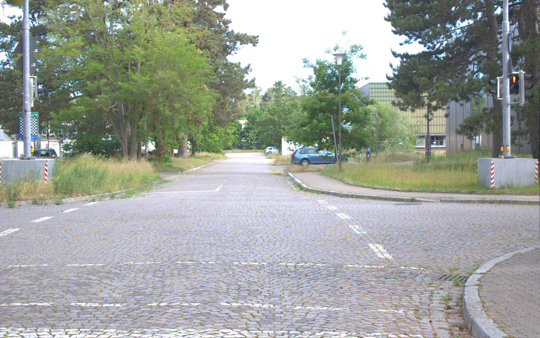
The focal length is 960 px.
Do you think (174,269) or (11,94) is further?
(11,94)

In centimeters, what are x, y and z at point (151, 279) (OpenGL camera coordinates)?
(-133, -129, -1099)

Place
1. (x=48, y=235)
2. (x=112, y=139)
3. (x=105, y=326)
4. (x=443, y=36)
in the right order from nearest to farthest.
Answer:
(x=105, y=326), (x=48, y=235), (x=443, y=36), (x=112, y=139)

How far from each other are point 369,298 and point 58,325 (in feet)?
10.7

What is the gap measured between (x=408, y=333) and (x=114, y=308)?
2815 millimetres

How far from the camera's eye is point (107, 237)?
15837 mm

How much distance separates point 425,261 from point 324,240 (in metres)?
2.36

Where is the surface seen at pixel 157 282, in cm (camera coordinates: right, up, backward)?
(-124, -130, -1076)

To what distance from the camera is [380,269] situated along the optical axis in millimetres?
12096

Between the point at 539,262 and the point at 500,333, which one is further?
the point at 539,262

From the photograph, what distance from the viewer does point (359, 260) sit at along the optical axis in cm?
1292

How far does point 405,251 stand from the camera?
14.0 meters

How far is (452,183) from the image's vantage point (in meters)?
30.3

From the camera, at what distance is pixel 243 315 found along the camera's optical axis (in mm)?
8777

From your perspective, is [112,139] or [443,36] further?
[112,139]

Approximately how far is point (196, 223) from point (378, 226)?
3.42 metres

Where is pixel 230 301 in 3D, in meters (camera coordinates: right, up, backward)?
(-0.37, -1.32, -9.47)

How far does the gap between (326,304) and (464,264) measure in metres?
3.89

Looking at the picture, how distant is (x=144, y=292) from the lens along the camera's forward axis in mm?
9899

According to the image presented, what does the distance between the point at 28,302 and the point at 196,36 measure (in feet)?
174

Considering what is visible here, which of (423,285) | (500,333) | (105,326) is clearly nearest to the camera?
(500,333)

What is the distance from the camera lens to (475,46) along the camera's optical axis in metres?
50.0

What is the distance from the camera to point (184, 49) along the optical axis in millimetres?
56866
